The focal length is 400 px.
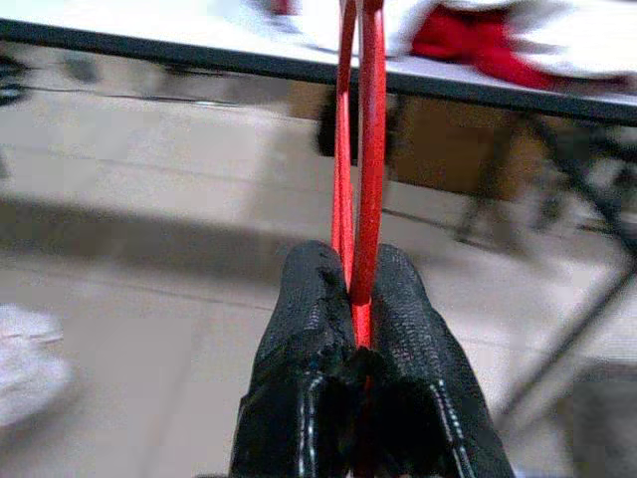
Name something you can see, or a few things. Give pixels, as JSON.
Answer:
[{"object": "red hanger", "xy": [359, 148]}]

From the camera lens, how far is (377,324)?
66mm

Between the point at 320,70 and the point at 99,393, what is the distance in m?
0.805

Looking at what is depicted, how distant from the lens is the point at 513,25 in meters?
0.421

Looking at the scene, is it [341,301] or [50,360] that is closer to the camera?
[341,301]

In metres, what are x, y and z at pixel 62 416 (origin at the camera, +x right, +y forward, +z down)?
(-0.517, 0.804, 0.371)

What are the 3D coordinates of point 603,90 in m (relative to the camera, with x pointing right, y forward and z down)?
(0.307, 0.432, -0.154)

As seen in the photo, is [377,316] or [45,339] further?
[45,339]

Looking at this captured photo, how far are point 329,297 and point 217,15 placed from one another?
54.5cm

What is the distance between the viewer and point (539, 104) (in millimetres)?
440

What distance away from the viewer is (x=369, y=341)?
67mm

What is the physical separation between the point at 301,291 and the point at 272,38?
462mm

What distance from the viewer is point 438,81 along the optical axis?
0.429 meters

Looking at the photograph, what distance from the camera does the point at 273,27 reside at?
49.5 centimetres

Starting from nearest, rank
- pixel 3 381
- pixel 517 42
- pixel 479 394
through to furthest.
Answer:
pixel 479 394, pixel 517 42, pixel 3 381

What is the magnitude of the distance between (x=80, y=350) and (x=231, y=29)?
0.782 metres

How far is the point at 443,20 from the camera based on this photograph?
43.2 centimetres

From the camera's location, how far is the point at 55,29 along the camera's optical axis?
42.3 cm
